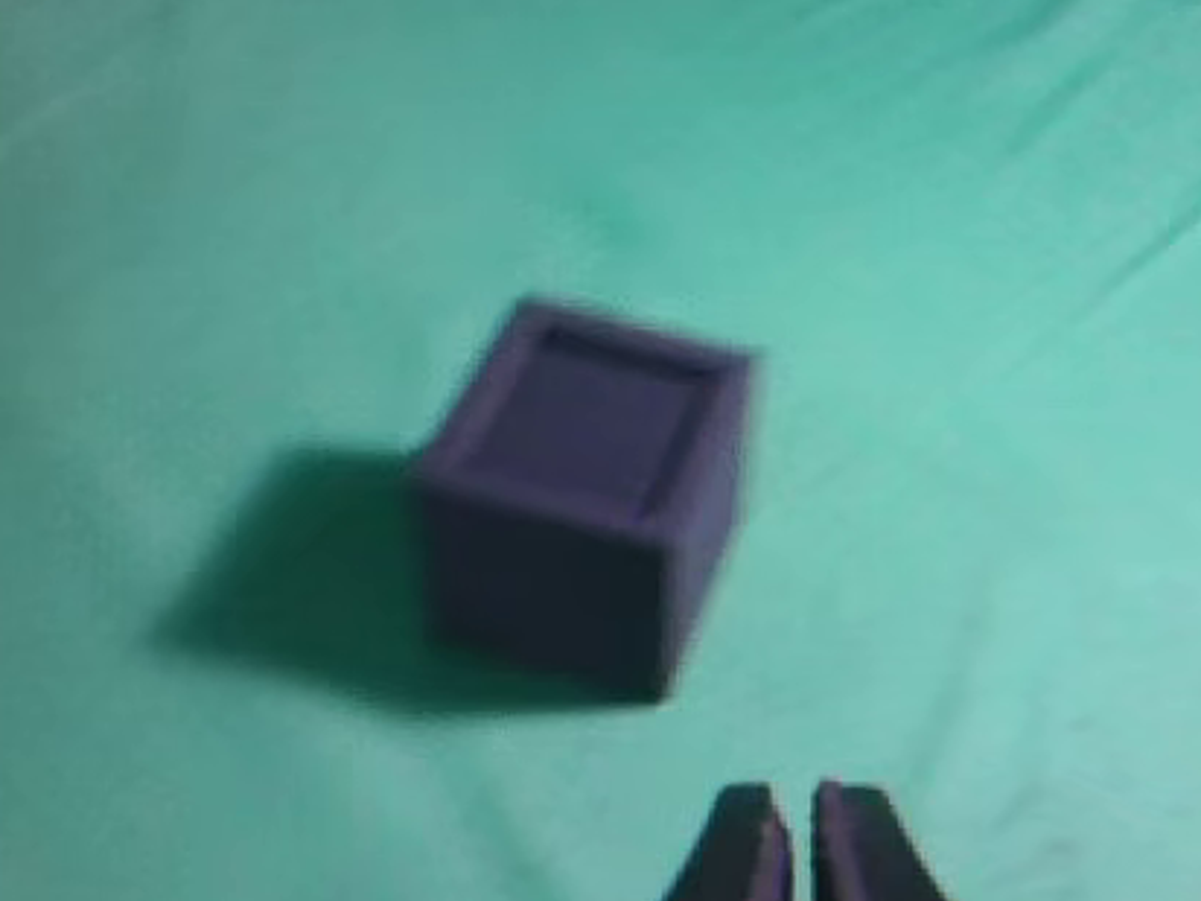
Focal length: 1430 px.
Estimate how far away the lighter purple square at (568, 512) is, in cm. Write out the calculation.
Physical size ≈ 11.1 cm
Endpoints: (515, 663), (635, 325)
Size in pixels = √((635 - 515)² + (663 - 325)²) = 359 px
Depth = focal length × physical size / size in pixels = 1430 × 11.1 / 359 = 44.2 cm
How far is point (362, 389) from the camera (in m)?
0.522
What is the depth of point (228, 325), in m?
0.538
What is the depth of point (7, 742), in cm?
41.7
